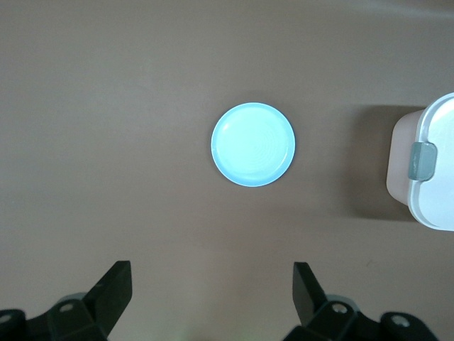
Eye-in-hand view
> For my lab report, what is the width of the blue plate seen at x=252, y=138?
About 185 mm
